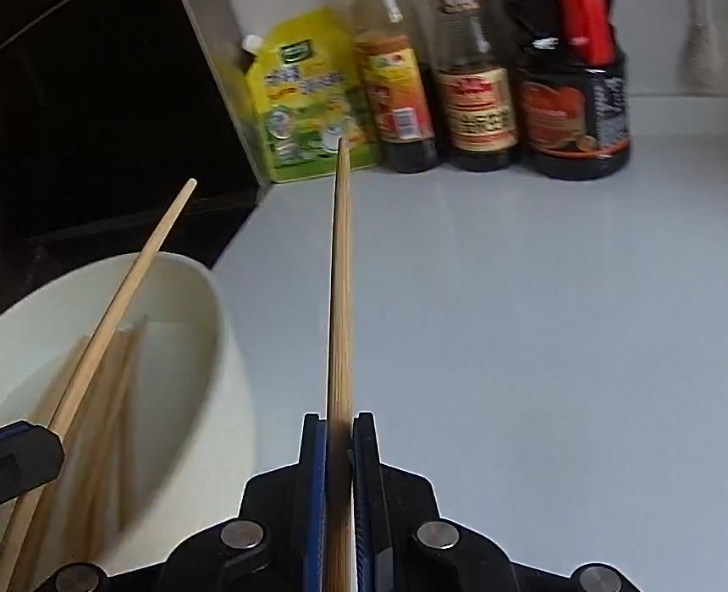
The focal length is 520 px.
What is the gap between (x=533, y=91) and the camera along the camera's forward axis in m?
0.397

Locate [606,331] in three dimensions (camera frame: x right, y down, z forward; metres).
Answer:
(0.146, 0.020, 0.289)

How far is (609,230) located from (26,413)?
466 mm

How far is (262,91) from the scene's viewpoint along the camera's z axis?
53.3 centimetres

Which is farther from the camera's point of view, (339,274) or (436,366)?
(436,366)

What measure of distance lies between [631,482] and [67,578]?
0.235 m

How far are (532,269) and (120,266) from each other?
29.6 centimetres

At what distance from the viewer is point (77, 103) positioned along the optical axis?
0.528 m

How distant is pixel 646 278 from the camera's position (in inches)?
12.30

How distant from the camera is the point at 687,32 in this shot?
1.275 ft

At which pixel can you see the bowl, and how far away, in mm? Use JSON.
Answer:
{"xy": [197, 329], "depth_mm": 349}

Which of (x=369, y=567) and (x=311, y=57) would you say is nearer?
(x=369, y=567)

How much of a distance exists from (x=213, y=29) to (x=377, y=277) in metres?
0.315

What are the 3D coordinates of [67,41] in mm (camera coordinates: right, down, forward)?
(-332, -295, 471)

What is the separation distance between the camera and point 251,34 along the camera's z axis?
0.515m

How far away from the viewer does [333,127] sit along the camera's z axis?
0.528m

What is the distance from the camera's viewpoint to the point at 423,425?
275mm

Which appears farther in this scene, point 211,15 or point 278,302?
point 211,15
